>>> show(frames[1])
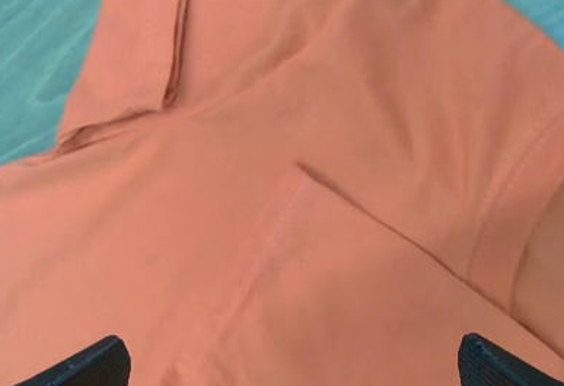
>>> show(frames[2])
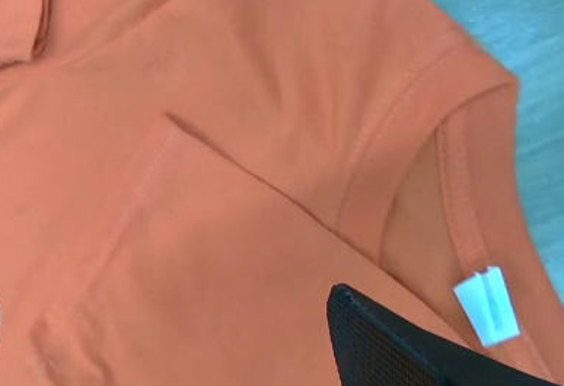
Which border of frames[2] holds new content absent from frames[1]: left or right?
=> right
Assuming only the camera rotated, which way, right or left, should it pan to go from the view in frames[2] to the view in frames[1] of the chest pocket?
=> left
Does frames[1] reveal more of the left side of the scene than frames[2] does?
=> yes
